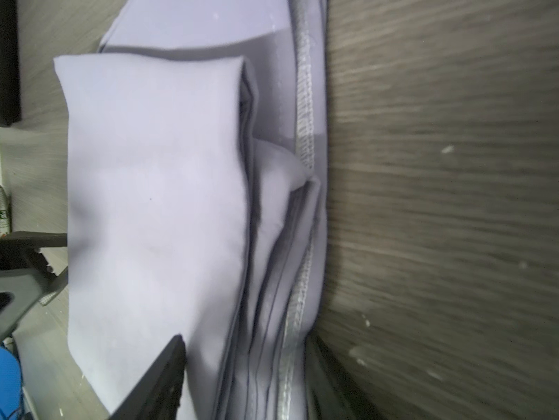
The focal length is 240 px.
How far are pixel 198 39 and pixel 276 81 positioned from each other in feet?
0.14

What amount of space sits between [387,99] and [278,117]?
3.6 centimetres

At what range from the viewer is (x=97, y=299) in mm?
141

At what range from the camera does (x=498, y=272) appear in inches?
2.85

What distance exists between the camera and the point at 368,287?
0.09 metres

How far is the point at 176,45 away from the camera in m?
0.10

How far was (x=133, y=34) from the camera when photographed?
0.399 ft

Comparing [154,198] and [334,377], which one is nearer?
[334,377]

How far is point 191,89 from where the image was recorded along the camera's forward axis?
8.6cm

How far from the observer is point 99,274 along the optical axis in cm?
13.8

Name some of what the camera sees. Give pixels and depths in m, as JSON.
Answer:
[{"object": "stitched hem", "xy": [305, 109], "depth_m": 0.087}]

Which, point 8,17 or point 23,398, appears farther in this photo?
point 23,398

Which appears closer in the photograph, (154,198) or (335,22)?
(335,22)

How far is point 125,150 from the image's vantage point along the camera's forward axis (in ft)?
0.38

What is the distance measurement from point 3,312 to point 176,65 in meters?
0.16

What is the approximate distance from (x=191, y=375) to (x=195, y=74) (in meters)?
0.11

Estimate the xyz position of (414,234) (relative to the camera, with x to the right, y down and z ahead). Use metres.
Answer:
(0.041, 0.007, 0.081)

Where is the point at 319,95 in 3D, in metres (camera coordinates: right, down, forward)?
(0.013, -0.038, 0.086)
